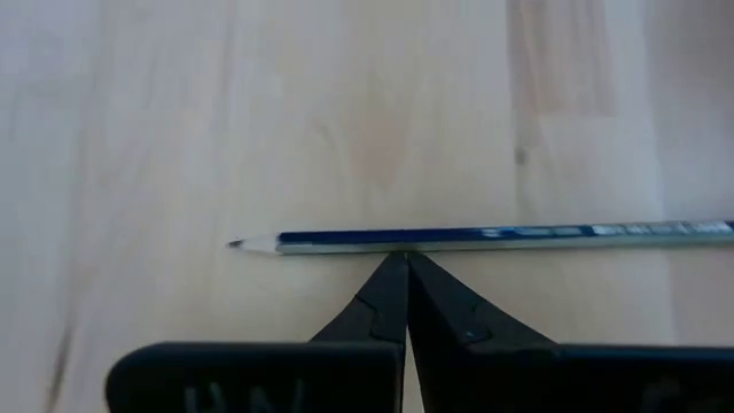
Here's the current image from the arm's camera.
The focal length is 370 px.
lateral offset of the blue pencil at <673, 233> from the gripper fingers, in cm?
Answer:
right: 8.5 cm
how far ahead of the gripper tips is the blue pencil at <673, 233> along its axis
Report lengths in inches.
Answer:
0.4 in
